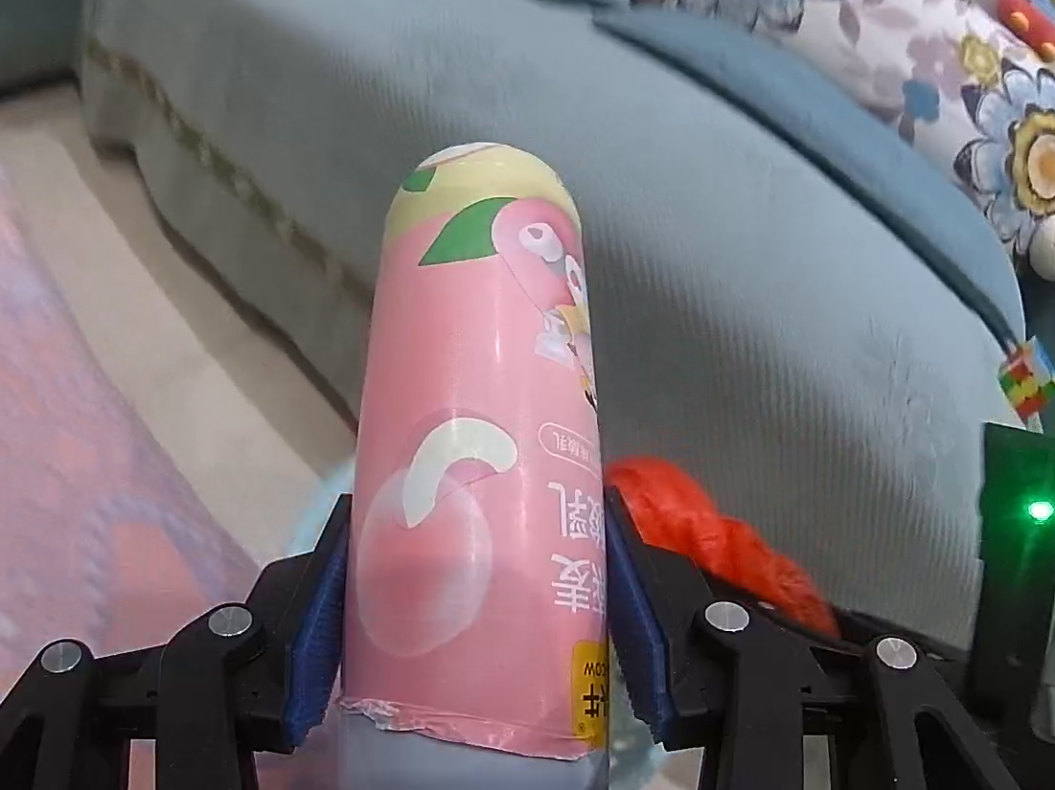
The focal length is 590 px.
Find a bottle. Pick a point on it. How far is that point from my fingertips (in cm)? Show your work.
Where the fingertips would meet: pixel (480, 514), depth: about 13.1 cm
Bottle: pixel (482, 417), depth: about 9.8 cm
Ahead = object depth - fingertip depth = 9.8 - 13.1 = -3.3 cm
Right of the fingertips: about 0.0 cm
Down from the fingertips: about -2.5 cm
Straight-line distance = sqrt(ahead^2 + right^2 + down^2) = sqrt((-3.3)^2 + 0.0^2 + (-2.5)^2) = 4.1 cm
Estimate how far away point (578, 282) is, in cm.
12.7
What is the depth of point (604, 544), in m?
0.099
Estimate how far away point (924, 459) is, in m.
0.324
